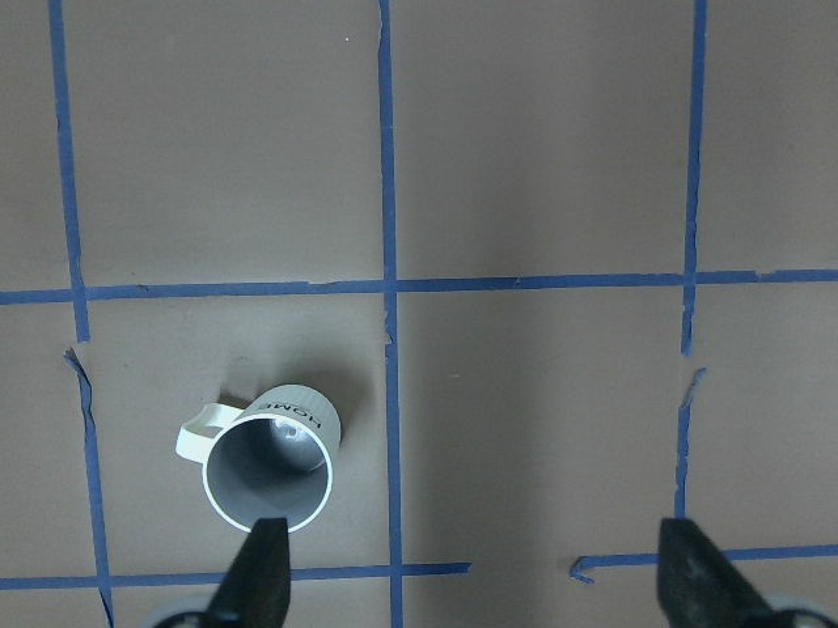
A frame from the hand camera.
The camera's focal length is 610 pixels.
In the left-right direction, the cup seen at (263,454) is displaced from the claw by 14.3cm left.
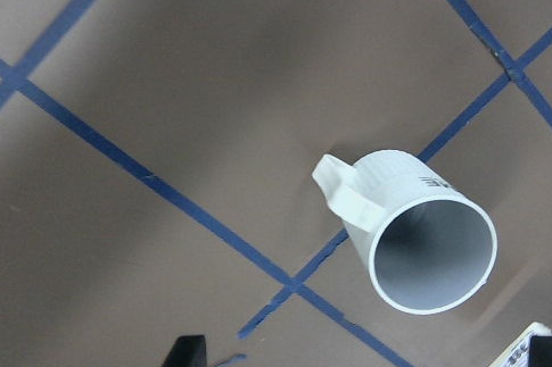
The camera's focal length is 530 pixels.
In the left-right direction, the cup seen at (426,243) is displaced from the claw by 6.3cm right.
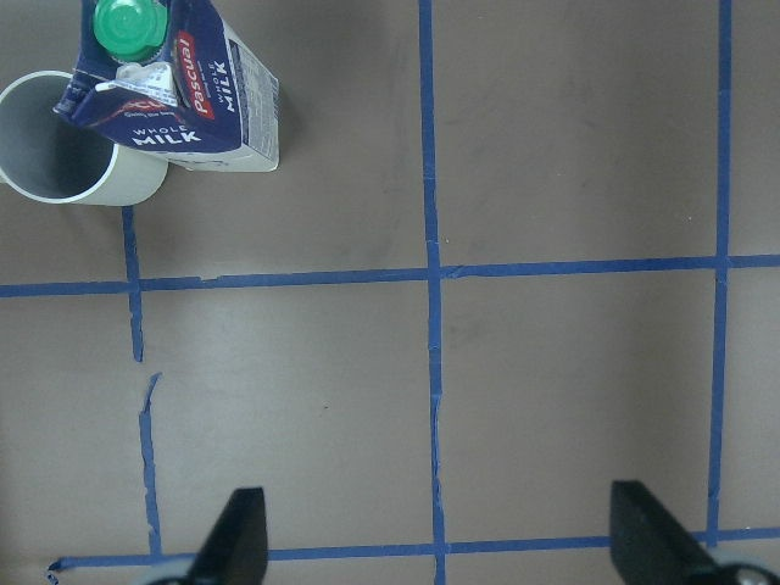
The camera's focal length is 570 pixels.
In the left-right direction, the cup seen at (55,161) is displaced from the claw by 26.2cm left.
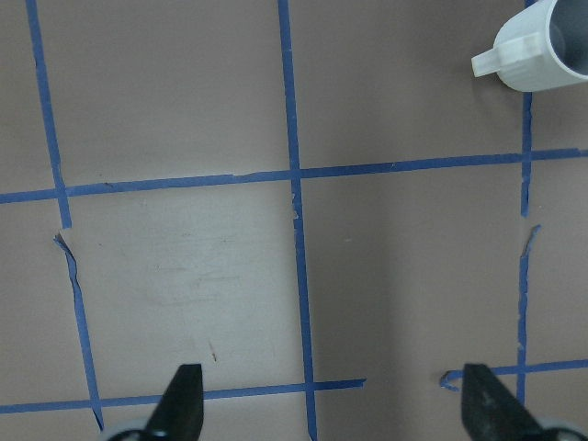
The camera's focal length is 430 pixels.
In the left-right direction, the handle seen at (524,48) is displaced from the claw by 17.0cm right.
